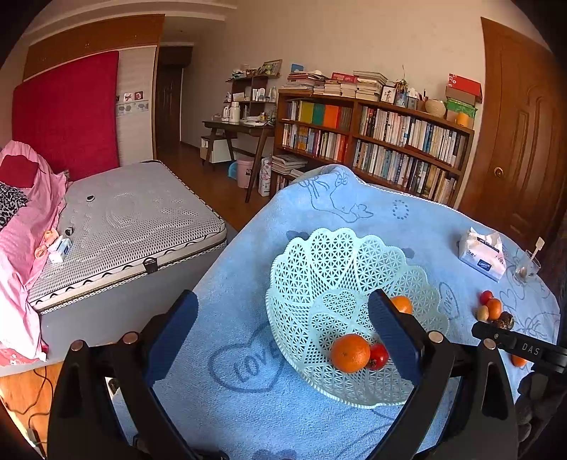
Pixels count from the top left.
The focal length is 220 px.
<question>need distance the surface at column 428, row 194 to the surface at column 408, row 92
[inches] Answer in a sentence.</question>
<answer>The surface at column 408, row 92 lies at a distance from the surface at column 428, row 194 of about 26.8 inches.</answer>
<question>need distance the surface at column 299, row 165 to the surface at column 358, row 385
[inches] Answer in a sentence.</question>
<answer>The surface at column 358, row 385 lies at a distance from the surface at column 299, row 165 of about 75.5 inches.</answer>
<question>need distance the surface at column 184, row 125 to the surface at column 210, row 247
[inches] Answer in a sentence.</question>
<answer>The surface at column 210, row 247 lies at a distance from the surface at column 184, row 125 of about 181.8 inches.</answer>
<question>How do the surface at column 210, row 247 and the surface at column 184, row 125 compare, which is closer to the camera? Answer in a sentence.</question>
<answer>Of the surface at column 210, row 247 and the surface at column 184, row 125, nearest the camera position is the surface at column 210, row 247.</answer>
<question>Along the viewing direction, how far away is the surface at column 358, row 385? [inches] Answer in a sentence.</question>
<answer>The camera sees the surface at column 358, row 385 at a depth of 6.1 inches.</answer>
